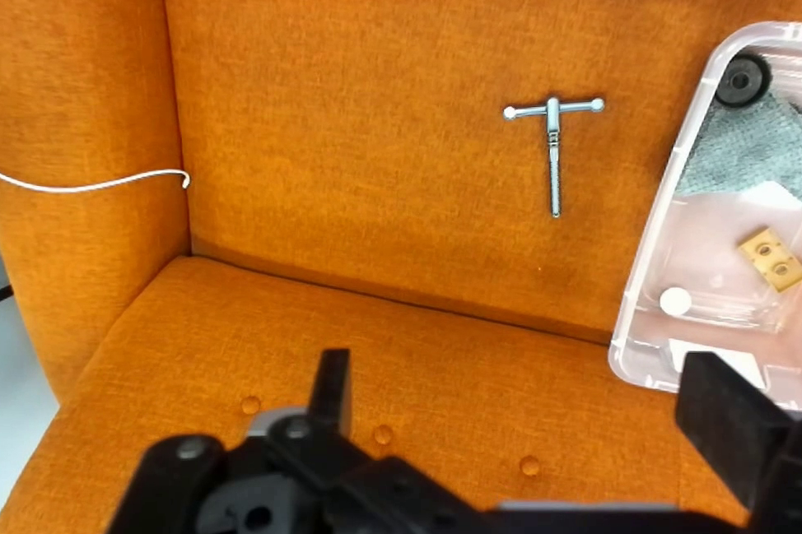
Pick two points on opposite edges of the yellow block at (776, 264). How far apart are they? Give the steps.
Actual span ≈ 8.2 cm
Endpoints: (751, 235), (794, 285)
Apparent span = √((794 - 751)² + (285 - 235)²) = 66 px
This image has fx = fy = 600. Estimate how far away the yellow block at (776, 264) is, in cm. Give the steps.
Distance = focal length × actual span / apparent span = 600 × 8.2 / 66 = 74.5 cm
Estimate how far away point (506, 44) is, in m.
0.689
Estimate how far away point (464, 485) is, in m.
0.690
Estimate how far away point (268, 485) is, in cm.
11.2
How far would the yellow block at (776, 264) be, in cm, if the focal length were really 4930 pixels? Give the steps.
Distance = focal length × actual span / apparent span = 4930 × 8.2 / 66 = 612.5 cm
